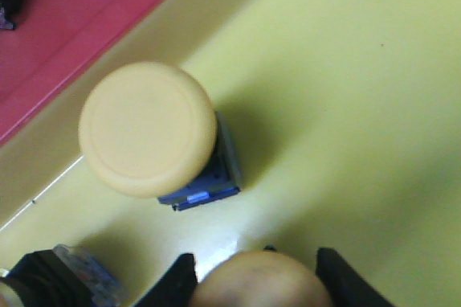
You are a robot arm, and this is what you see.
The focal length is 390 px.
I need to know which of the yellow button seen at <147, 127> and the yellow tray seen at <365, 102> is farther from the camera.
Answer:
yellow tray
